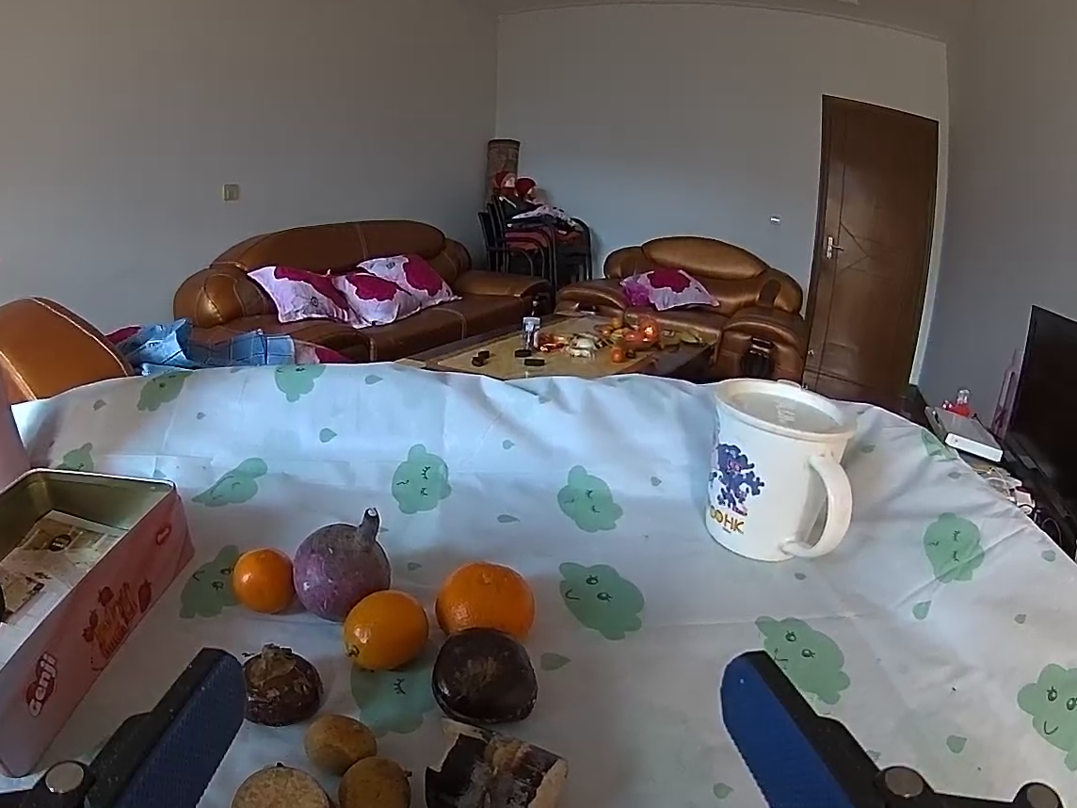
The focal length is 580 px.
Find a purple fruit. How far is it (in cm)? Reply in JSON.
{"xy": [341, 563], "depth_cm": 27.0}
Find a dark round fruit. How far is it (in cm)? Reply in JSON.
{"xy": [482, 673], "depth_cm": 22.8}
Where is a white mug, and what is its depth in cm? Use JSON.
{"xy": [780, 440], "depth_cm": 30.0}
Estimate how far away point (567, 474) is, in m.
0.425
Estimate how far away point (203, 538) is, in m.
0.353
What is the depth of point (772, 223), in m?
3.397
